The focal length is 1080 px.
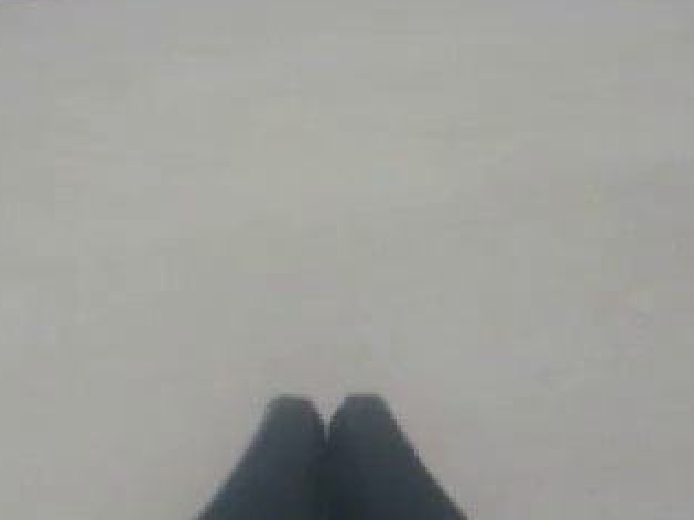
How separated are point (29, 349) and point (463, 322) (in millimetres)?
159

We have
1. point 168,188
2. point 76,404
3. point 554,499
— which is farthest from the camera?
point 168,188

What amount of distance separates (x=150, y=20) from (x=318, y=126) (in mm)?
160

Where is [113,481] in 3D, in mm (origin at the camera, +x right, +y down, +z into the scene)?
(-74, 70, 345)

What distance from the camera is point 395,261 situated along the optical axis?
428mm

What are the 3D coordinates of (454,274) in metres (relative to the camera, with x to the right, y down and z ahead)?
(0.042, 0.005, 0.419)

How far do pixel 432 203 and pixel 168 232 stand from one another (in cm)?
11.2

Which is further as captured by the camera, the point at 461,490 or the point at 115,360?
the point at 115,360

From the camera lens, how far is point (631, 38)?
569 mm

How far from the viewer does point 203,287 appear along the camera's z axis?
1.378 ft

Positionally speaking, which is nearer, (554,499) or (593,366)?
(554,499)

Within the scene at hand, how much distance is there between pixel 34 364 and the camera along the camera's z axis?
39.1cm

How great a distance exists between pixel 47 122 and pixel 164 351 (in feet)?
0.611

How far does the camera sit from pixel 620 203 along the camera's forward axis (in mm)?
451

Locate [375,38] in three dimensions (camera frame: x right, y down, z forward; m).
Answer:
(0.016, -0.120, 0.584)

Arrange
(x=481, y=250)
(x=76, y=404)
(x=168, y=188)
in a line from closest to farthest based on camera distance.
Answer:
1. (x=76, y=404)
2. (x=481, y=250)
3. (x=168, y=188)

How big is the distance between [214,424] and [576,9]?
13.78 inches

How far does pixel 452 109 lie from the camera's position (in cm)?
52.0

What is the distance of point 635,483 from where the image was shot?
0.335m

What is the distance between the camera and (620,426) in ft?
1.159

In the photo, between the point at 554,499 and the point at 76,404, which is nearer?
the point at 554,499

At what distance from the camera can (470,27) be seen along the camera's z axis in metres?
0.588

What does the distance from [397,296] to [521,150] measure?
0.115 meters
